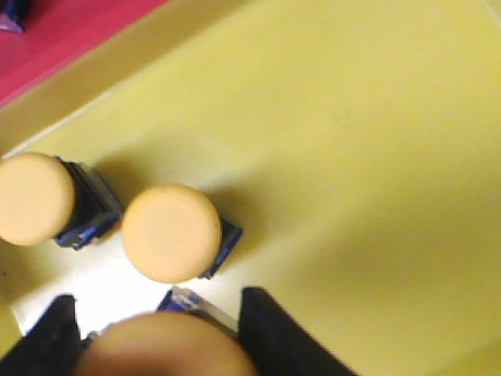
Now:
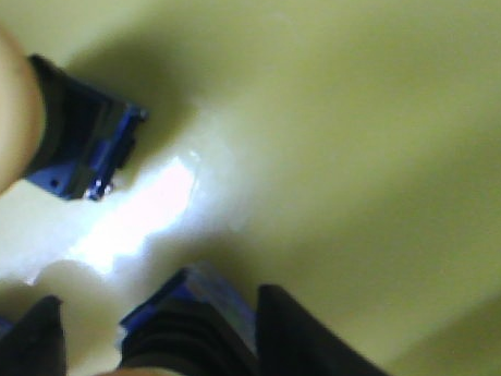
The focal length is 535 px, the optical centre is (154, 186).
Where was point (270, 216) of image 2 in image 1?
[311, 307]
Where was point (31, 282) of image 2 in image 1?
hidden
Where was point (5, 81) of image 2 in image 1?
[207, 228]
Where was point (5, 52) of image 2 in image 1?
[208, 214]
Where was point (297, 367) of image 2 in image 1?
on the gripper
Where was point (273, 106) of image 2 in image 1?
[321, 240]
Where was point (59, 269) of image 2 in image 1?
hidden
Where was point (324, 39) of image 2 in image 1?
[355, 207]
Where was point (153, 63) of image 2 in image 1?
[249, 201]
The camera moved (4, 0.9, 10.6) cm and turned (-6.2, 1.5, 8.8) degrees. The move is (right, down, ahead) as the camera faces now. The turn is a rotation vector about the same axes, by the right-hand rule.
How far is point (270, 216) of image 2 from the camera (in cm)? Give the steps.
Same point in image 1: (311, 307)
Lens distortion: small
Without the rotation = (311, 307) rotated by (6.2, -1.5, -8.8) degrees = (305, 223)
Shift in x = 305 − 270 = 35 px
Pixels from centre = 305 − 154 = 151 px
Depth = (focal length × move right − pixels from centre × move ahead) / shift = (535 × 4 − 151 × 10.6) / 35 = (2140 − 1600.6) / 35 = 539.4 / 35 = 15.4 cm
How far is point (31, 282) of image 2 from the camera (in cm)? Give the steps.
Same point in image 1: hidden, so can't triangulate
Estimated depth ≈ 17.6 cm
